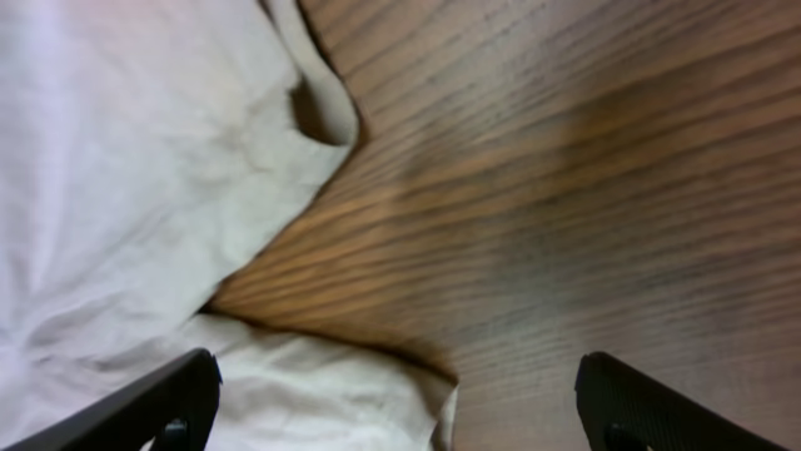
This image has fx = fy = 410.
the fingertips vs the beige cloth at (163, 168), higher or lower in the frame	lower
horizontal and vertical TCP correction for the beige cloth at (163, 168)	left by 12.4 cm, up by 1.0 cm
